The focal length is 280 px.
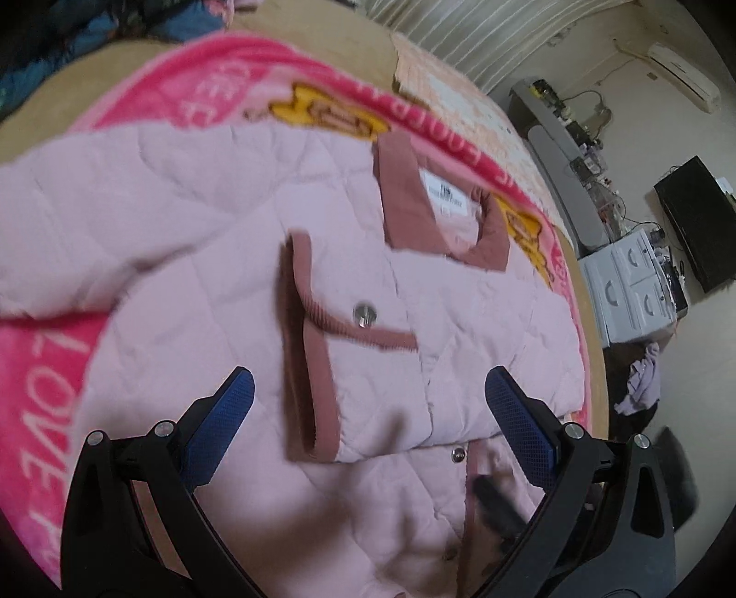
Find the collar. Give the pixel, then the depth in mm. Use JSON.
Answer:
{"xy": [400, 193], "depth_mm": 274}

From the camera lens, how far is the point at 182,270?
0.149 meters

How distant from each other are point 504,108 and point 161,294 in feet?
10.137

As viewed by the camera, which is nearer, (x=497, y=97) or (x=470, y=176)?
(x=470, y=176)

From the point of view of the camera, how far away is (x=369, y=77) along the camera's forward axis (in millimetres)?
493

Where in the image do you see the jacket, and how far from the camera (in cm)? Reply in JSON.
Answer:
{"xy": [193, 258], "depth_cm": 15.5}

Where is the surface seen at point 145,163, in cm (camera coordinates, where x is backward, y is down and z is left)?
(-15.3, -10.1, 17.3)

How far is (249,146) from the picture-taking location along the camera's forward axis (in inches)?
8.36

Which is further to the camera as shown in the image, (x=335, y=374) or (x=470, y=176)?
(x=470, y=176)

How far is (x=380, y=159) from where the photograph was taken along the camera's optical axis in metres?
0.276

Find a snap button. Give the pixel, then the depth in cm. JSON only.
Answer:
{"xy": [365, 314], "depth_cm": 16.9}

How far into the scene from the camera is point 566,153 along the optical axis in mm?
1565

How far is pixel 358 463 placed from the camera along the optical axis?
16.0cm

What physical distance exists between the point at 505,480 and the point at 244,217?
1.102 feet

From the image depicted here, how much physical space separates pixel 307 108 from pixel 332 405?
0.359 metres

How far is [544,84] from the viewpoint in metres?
1.722

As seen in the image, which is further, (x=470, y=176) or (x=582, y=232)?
(x=582, y=232)

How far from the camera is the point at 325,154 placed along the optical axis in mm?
254

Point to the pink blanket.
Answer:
(138,97)

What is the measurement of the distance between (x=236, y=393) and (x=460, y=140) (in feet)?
1.691

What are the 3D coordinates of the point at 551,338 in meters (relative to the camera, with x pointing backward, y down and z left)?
(-0.279, 0.053, -0.216)
